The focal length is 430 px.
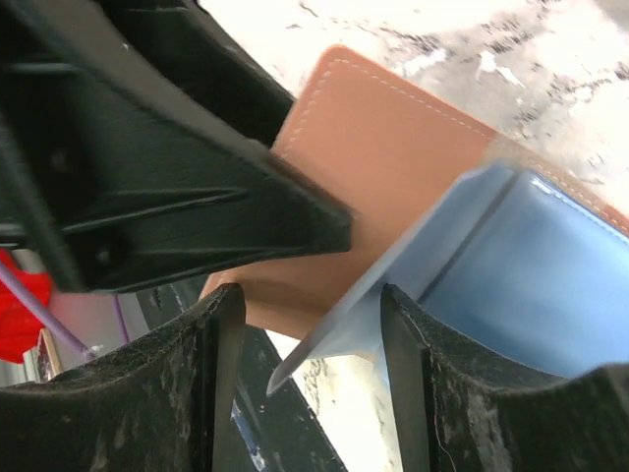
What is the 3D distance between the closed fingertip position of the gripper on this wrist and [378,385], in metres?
0.066

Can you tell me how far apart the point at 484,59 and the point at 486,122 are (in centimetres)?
2.2

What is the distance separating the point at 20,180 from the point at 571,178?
0.492 feet

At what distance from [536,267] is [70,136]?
137 millimetres

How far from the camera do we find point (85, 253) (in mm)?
117

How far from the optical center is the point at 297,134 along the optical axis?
12.4cm

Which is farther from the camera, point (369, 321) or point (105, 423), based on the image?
point (369, 321)

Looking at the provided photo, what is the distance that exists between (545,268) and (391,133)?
2.53 inches

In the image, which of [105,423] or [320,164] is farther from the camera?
[320,164]

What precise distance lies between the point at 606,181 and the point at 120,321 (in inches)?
16.31

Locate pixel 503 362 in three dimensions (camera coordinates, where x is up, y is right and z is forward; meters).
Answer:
(-0.023, 0.035, 0.077)

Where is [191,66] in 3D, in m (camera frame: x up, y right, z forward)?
(0.058, -0.042, 0.147)

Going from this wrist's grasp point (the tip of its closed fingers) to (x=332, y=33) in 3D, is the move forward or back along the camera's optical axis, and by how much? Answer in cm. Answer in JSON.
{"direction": "forward", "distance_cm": 5.5}

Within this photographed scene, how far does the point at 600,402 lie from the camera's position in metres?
0.034

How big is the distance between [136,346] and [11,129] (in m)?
0.054

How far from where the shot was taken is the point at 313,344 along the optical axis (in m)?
0.138

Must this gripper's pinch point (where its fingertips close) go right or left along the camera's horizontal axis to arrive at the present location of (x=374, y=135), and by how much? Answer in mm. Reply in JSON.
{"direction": "right", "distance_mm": 19}

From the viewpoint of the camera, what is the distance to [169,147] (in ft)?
0.355

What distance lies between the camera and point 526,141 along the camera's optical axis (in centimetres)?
13.8

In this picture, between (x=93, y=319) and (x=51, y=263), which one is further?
(x=93, y=319)

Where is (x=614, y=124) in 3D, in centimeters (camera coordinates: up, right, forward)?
(3.2, 8.7, 12.0)

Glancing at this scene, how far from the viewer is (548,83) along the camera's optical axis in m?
0.133

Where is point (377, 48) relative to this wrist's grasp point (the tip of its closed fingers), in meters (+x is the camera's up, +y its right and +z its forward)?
(0.101, 0.029, 0.035)

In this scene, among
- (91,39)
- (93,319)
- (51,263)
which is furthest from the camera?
(93,319)

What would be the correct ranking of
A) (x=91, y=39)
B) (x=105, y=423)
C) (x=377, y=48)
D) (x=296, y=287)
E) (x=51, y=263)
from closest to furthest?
(x=105, y=423)
(x=91, y=39)
(x=51, y=263)
(x=296, y=287)
(x=377, y=48)

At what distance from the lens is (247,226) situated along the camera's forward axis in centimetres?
12.5

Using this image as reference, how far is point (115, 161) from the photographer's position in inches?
4.33
